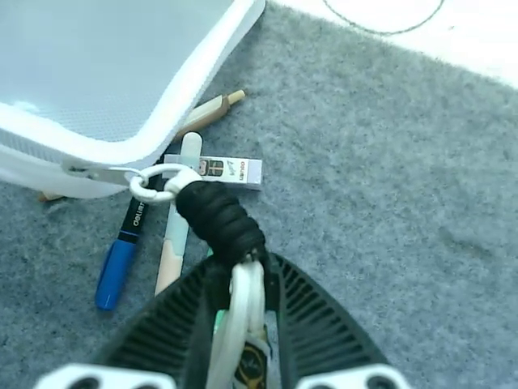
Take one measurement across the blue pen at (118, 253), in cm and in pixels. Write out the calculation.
Physical size ~ 1.4 cm
Edge pixels: (109, 250), (132, 259)
Size in pixels = sqrt((132 - 109)**2 + (259 - 250)**2) = 25 px
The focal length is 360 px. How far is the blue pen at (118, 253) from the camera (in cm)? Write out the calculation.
Depth = focal length * physical size / size in pixels = 360 * 1.4 / 25 = 20.2 cm
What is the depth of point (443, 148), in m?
0.24
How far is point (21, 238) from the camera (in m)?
0.22
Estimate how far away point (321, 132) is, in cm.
24.2
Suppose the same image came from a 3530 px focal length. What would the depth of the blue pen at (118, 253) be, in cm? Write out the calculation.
Depth = focal length * physical size / size in pixels = 3530 * 1.4 / 25 = 197.7 cm
